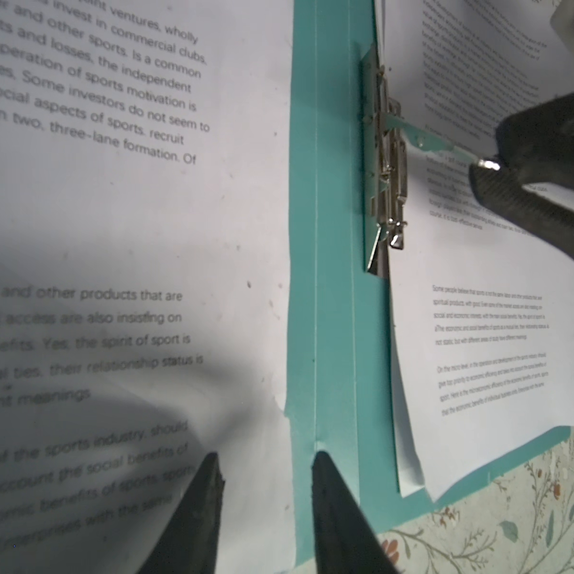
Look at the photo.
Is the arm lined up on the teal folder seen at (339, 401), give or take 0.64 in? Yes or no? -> No
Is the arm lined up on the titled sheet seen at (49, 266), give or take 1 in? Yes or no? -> No
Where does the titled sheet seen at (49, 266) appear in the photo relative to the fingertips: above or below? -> Above
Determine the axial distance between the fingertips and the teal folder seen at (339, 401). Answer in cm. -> 3.8 cm
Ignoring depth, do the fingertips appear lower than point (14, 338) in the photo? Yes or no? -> Yes
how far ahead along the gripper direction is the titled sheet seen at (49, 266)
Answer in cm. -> 1.9 cm
